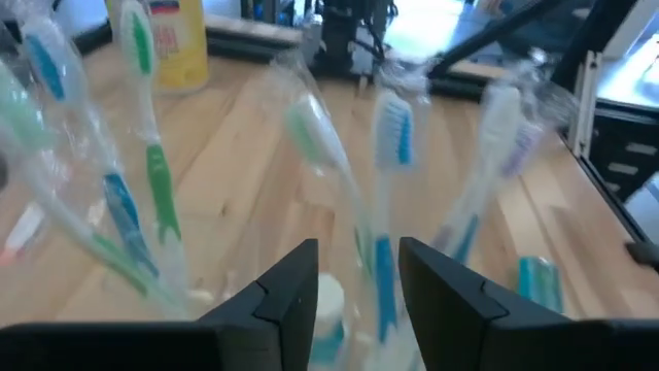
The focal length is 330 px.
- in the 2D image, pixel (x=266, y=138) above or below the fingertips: above
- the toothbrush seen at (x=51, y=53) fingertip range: 0.133m
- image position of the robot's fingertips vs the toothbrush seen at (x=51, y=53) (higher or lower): lower
